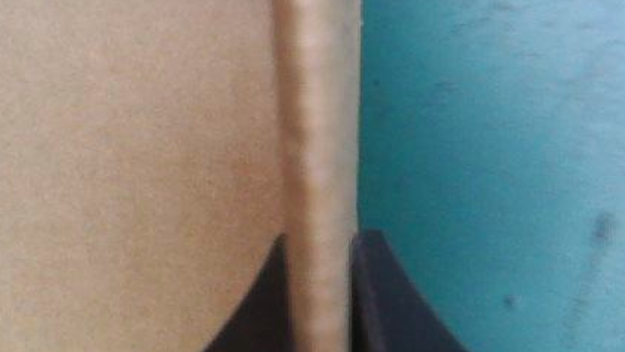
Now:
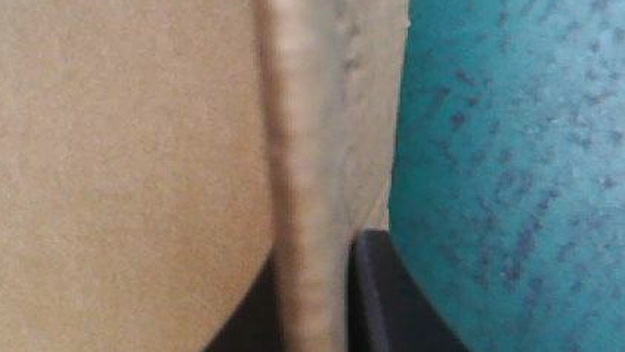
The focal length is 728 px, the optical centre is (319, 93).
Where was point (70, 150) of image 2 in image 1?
out of view
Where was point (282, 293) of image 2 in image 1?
on the gripper
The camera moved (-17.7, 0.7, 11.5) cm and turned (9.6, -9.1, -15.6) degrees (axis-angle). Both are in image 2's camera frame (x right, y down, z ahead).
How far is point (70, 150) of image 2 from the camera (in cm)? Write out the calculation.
Match in image 1: out of view, so can't triangulate
Depth by eye ≈ 18.7 cm
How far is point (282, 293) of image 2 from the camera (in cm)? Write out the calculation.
Match in image 1: it moves with the camera, so can't triangulate
Depth by eye ≈ 9.7 cm
